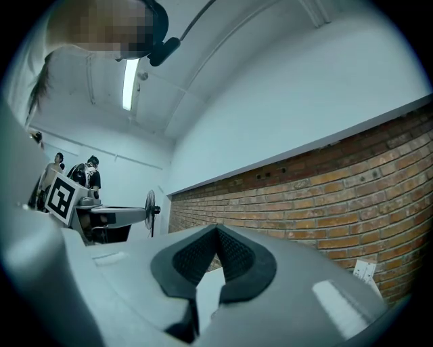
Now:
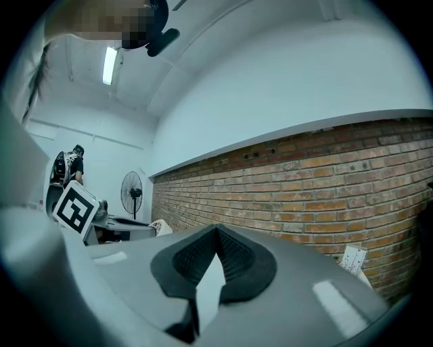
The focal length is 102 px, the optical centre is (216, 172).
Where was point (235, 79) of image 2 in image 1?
[242, 103]
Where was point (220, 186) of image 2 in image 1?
[235, 206]
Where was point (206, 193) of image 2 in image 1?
[222, 212]
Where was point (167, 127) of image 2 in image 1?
[184, 149]
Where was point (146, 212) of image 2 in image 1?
[163, 228]
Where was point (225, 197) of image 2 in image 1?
[240, 216]
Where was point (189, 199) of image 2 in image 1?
[205, 218]
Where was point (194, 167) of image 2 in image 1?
[210, 187]
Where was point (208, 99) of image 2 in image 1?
[220, 123]
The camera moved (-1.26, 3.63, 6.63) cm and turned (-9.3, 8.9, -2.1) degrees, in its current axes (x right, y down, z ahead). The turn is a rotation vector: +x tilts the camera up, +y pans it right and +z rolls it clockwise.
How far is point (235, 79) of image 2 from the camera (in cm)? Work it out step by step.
In image 1: (242, 103)
Lens distortion: too large to triangulate
Estimated depth ≈ 78.3 cm
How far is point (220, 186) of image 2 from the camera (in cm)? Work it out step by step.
In image 1: (235, 206)
Lens distortion: small
Corrected for the turn = (235, 206) rotated by (9.3, -8.9, 2.1) degrees = (218, 188)
Disparity in x = 218 - 220 = -2 px, too small to triangulate
Estimated depth ≈ 86.8 cm
